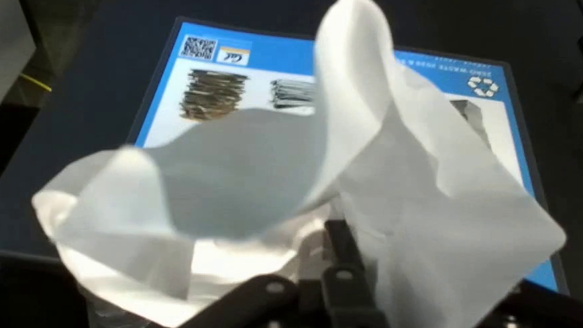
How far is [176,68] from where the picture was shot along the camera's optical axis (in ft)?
1.293

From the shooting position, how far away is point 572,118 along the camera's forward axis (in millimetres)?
400

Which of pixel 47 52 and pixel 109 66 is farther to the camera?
pixel 47 52

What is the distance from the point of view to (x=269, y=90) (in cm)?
38.8

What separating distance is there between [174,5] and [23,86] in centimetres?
80.7

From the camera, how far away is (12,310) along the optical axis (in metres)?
0.278

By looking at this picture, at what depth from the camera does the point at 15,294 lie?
0.283m

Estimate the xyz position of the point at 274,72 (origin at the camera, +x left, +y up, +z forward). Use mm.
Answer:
(15, 74, 402)

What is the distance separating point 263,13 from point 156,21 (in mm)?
97

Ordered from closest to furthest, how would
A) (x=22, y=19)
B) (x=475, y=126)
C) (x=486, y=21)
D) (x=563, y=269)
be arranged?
(x=563, y=269) < (x=475, y=126) < (x=486, y=21) < (x=22, y=19)

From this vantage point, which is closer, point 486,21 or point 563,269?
point 563,269

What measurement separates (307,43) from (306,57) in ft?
0.061

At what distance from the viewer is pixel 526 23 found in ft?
1.586

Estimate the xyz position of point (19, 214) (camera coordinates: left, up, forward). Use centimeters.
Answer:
(16.8, -3.1, 29.5)

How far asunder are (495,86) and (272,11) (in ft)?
0.670

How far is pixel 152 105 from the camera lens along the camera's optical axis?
1.197 ft

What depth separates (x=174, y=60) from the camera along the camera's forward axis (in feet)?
1.313

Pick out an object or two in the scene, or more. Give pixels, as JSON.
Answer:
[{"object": "crumpled white tissue", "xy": [441, 208]}]
